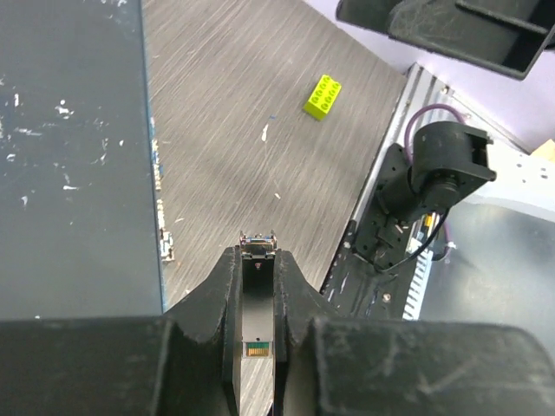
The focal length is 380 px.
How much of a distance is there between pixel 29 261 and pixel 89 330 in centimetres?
31.5

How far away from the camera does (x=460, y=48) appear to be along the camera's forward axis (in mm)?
198

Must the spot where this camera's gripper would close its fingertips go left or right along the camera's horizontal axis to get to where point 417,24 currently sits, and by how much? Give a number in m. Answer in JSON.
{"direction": "right", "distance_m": 0.079}

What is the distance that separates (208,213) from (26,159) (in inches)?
7.06

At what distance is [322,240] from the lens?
18.11 inches

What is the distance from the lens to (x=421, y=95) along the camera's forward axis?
25.68 inches

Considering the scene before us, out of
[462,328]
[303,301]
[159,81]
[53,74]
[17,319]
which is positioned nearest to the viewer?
[462,328]

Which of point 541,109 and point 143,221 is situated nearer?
point 143,221

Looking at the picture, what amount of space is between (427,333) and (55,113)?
1.290 ft

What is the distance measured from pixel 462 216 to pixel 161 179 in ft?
1.451

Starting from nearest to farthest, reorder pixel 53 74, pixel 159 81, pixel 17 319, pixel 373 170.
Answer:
pixel 17 319
pixel 53 74
pixel 159 81
pixel 373 170

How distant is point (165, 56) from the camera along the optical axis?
0.470 meters

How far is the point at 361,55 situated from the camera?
63.3 centimetres

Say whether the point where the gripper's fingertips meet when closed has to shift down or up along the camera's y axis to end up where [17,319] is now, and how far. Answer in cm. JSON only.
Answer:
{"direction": "down", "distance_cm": 6.8}

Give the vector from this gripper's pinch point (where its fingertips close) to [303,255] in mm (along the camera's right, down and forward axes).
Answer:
(38, 37, 293)

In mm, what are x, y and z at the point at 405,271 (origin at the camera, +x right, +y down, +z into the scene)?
(164, 82, 488)

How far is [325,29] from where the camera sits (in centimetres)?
62.2

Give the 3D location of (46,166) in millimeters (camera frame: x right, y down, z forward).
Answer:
(-205, -36, 321)

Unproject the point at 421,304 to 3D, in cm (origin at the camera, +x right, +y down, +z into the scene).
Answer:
(18.1, 12.3, 48.0)

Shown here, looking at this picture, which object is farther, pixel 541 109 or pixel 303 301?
pixel 541 109

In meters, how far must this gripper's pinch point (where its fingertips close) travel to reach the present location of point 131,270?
0.209

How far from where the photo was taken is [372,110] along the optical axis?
0.589 m

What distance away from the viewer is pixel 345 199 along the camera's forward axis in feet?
1.639

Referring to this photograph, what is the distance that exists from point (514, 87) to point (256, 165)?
0.486 meters

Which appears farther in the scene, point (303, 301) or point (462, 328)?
point (303, 301)

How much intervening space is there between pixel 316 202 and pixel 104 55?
0.962 feet

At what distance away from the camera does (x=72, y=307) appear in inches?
11.37
